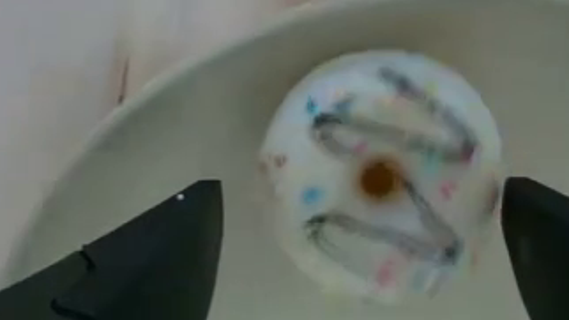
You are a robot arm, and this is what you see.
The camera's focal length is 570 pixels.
<question>How wide is the tiny cream donut, for grasping purposes (mm)? Just the number.</question>
<answer>45</answer>
